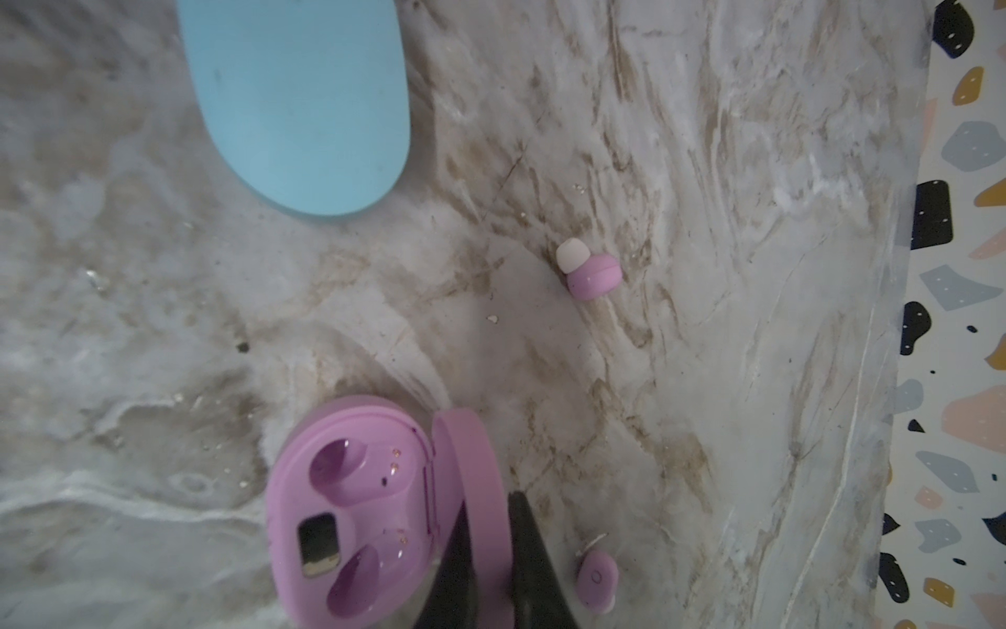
Query: If this image were split down the middle into two tiles, which tile would hold the pale blue charging case at (295, 66), right or left? Return JSON.
Result: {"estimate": "left"}
Query: Imagine wiping the image blank with a sideways stroke beginning at the right border. Does the pale blue charging case at (295, 66) vanish ahead of the centre point? Return JSON.
Result: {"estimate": "no"}
